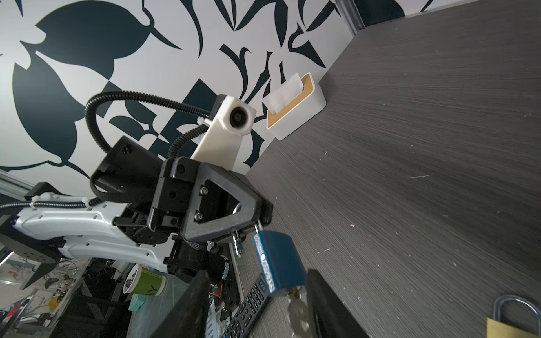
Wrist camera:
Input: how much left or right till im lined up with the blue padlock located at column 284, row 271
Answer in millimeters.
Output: right by 16 mm
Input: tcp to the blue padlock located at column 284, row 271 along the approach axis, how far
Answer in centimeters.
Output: 1.0 cm
